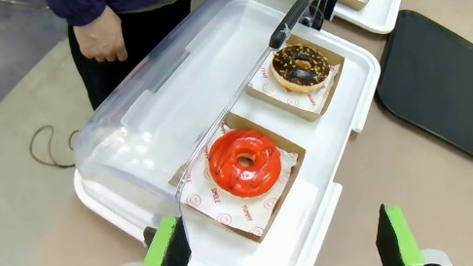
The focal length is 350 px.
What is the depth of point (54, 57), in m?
1.624
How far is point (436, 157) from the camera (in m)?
0.528
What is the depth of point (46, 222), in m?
1.174
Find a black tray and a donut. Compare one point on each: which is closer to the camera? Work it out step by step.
Black tray: pixel (435, 84), depth ≈ 63.2 cm
Donut: pixel (245, 159), depth ≈ 44.2 cm
Comparison: 44.2 < 63.2
Answer: donut
